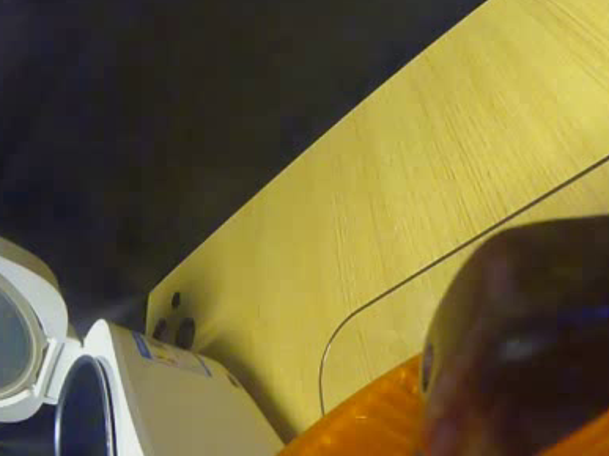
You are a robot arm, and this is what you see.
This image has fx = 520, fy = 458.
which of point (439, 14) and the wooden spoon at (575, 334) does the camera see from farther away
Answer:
point (439, 14)
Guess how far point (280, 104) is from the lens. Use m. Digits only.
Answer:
0.479
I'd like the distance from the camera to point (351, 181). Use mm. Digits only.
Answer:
482
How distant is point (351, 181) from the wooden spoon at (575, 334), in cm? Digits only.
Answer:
43.3
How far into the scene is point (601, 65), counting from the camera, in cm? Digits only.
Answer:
30.1
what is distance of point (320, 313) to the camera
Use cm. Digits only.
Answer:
44.1
